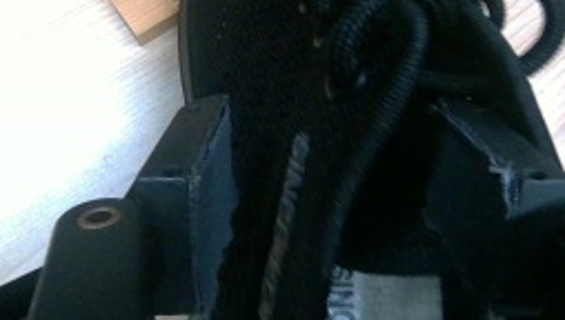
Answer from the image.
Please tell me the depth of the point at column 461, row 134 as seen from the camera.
3.1in
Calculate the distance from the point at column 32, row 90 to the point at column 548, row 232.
7.3in
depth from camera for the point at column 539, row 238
2.8in
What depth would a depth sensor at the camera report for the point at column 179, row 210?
3.0in
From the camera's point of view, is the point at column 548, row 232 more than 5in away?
no
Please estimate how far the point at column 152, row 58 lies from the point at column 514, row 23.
6.3in
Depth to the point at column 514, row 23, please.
8.3in
